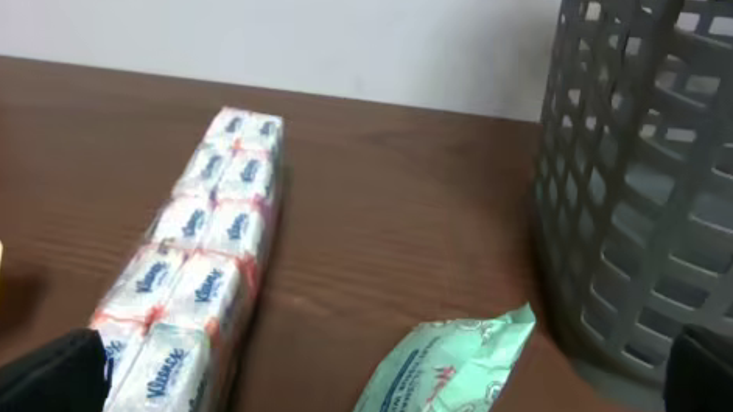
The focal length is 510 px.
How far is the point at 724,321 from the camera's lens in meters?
0.229

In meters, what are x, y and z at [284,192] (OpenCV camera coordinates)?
(-0.064, -0.011, 0.389)

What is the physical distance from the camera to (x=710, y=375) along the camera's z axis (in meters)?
0.073

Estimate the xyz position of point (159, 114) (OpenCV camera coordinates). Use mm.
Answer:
(-204, -90, 484)

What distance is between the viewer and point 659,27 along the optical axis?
0.574ft

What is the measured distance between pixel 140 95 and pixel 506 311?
0.422 meters

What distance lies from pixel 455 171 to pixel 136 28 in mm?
452

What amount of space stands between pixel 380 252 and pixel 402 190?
0.069 m

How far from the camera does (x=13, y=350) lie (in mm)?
282

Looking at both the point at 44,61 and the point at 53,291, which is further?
the point at 44,61

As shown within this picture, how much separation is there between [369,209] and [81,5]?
0.481 meters

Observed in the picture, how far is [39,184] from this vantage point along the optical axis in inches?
15.81

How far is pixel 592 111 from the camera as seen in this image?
24.6 centimetres

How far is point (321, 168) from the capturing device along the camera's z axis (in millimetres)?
412

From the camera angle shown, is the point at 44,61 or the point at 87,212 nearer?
the point at 87,212

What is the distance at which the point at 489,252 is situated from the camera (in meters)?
0.337

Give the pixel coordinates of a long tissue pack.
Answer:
(196,283)

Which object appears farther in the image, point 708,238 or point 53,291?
point 53,291
